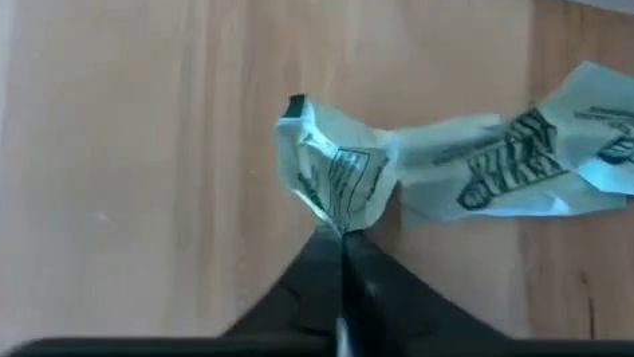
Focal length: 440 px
* **the crumpled packet at [334, 173] gripper-relative location:** left: 0.003 m, up: 0.022 m and back: 0.002 m
